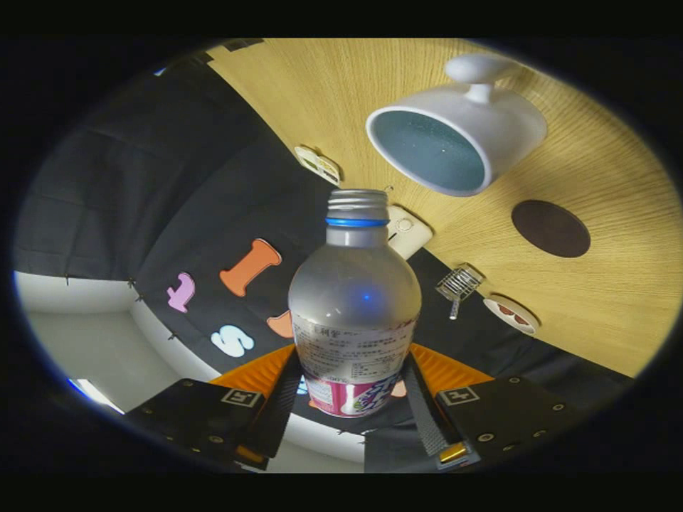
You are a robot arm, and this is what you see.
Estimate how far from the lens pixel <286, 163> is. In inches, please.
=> 31.0 inches
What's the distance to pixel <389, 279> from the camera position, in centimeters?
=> 9.7 centimeters
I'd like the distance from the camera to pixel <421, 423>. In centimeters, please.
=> 7.5 centimeters
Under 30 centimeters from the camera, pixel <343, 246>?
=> yes
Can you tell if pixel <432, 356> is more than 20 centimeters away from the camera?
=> no
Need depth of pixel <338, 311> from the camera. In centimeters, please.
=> 9.1 centimeters
